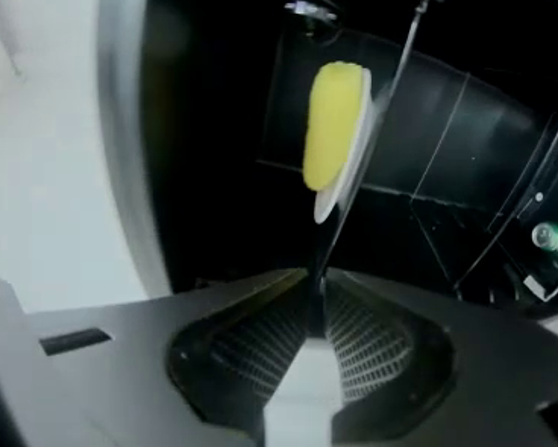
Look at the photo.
Prompt: I want to know how far the spot at pixel (x=432, y=102) is from the camera.
1: 5.5cm
2: 30.4cm
3: 17.2cm
4: 9.7cm
Response: 2: 30.4cm

Prompt: Distance of the spot at pixel (x=307, y=85) from the lens?
1: 47.1cm
2: 66.6cm
3: 23.6cm
4: 33.3cm
Response: 4: 33.3cm

Prompt: Estimate the camera's range to the spot at pixel (x=273, y=131).
1: 15.2cm
2: 62.8cm
3: 39.2cm
4: 24.4cm
Response: 3: 39.2cm

Prompt: What's the distance to the spot at pixel (x=305, y=67) from the camera position?
1: 68.5cm
2: 31.3cm
3: 149.7cm
Response: 2: 31.3cm

Prompt: What's the 3D distance the spot at pixel (x=435, y=240) to the spot at pixel (x=213, y=291)?
1: 40.5cm
2: 73.8cm
Response: 1: 40.5cm

